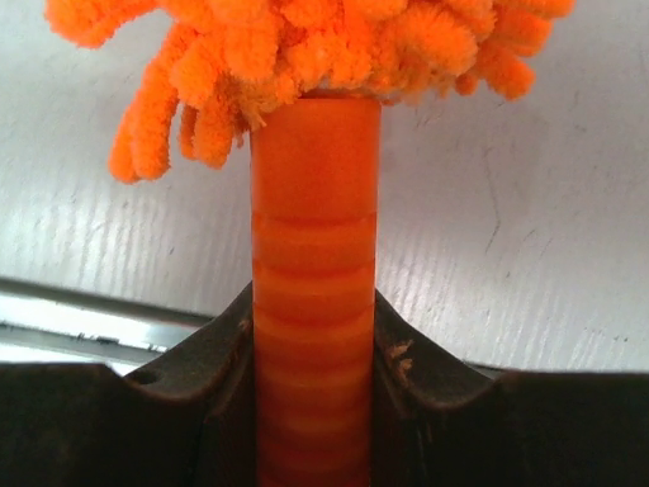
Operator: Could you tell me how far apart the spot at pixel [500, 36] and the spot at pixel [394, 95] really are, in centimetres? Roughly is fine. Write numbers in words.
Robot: two centimetres
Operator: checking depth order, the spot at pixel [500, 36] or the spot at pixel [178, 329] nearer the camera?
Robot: the spot at pixel [500, 36]
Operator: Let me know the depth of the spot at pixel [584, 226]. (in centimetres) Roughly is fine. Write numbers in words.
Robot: eighteen centimetres
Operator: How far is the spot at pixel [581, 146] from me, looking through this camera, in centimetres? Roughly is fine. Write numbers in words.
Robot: seventeen centimetres
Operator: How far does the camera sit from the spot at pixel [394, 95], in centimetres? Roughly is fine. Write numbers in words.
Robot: nine centimetres
